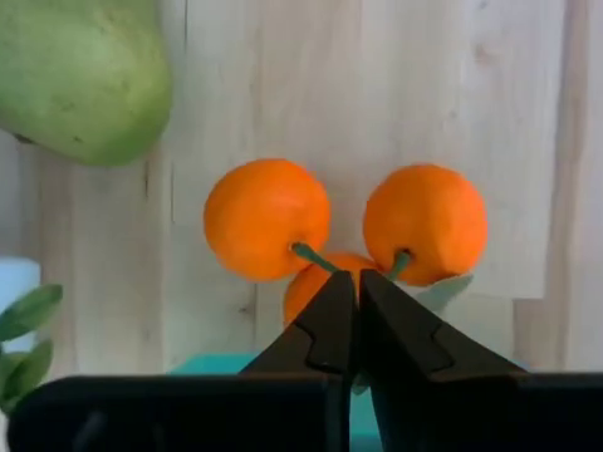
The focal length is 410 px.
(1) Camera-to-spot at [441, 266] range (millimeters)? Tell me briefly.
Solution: Depth: 129 millimeters.
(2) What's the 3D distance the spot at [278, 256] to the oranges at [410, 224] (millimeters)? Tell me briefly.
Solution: Looks like 45 millimeters.
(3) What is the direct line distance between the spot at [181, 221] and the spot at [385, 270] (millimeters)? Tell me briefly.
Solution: About 101 millimeters apart.
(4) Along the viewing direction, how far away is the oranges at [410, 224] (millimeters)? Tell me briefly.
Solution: Looks like 133 millimeters.
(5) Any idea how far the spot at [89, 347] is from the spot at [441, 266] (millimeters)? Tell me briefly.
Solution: Approximately 174 millimeters.
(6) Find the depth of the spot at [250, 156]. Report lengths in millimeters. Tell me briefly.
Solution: 189 millimeters from the camera.
